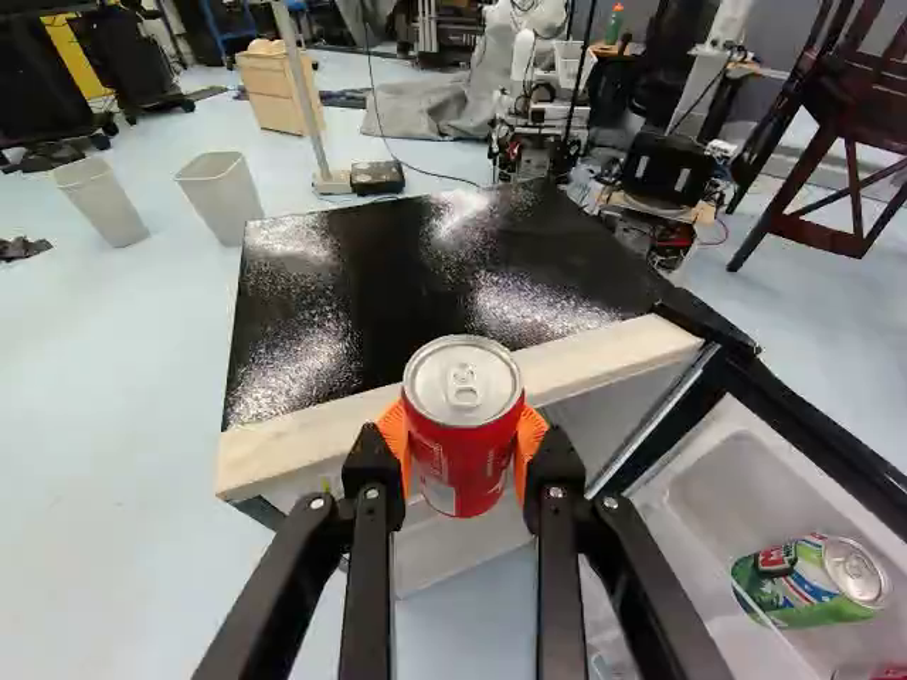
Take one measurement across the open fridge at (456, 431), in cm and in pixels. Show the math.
True size ≈ 50.6 cm
Endpoints: (223, 431), (845, 431)
Size in pixels = 845 - 223 = 622 px
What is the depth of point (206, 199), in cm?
163.0
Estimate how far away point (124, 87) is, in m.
3.078
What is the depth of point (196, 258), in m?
1.768
